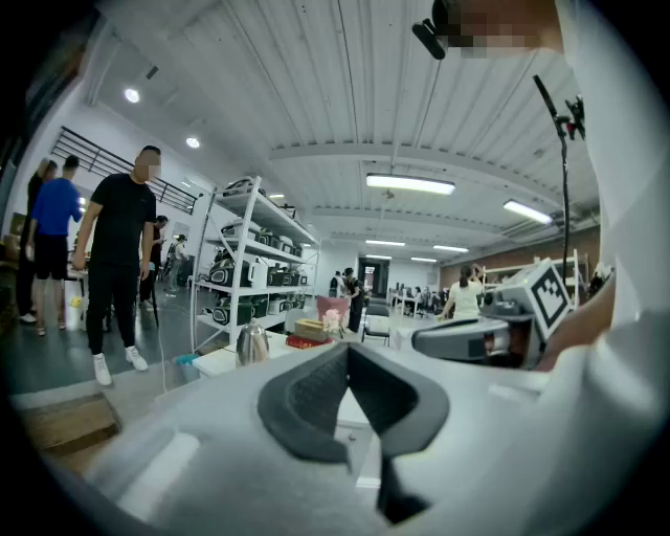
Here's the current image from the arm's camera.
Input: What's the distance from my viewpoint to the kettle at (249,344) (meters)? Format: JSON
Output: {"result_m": 0.5}
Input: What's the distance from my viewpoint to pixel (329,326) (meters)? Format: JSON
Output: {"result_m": 0.9}
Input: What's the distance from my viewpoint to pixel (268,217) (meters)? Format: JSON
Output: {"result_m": 1.7}
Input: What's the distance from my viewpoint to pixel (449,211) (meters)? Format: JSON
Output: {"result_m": 3.0}
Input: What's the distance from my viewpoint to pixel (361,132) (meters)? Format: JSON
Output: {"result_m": 1.5}
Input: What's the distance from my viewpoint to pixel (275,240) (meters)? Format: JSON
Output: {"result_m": 1.8}
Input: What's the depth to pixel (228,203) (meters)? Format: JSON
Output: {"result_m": 1.4}
